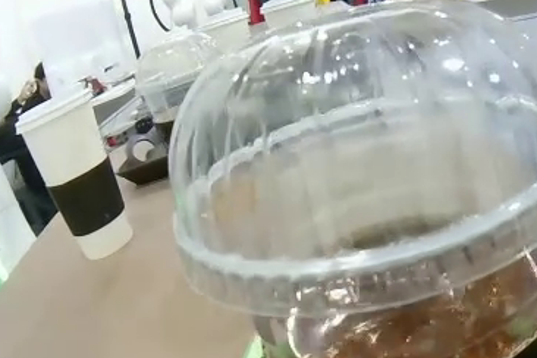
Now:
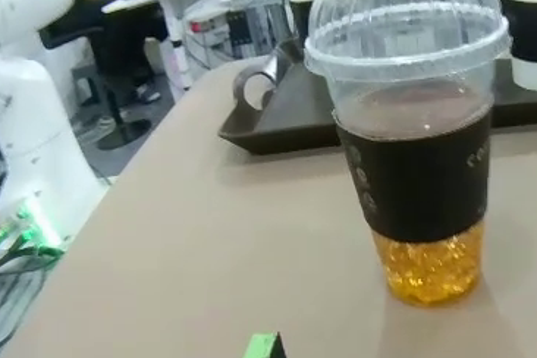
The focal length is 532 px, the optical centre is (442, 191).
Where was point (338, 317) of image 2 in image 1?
[172, 238]
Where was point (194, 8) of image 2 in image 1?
[108, 122]
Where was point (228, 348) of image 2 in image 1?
[114, 264]
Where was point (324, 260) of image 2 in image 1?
[170, 219]
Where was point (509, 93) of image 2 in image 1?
hidden
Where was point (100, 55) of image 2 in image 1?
[29, 175]
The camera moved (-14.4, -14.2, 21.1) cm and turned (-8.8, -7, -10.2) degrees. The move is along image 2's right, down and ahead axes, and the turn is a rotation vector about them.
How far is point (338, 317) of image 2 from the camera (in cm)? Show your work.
Match in image 1: (172, 238)
Lens distortion: too large to triangulate
Depth ≈ 28.8 cm
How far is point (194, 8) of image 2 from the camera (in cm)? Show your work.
Match in image 1: (108, 122)
Lens distortion: too large to triangulate
Depth ≈ 241.0 cm
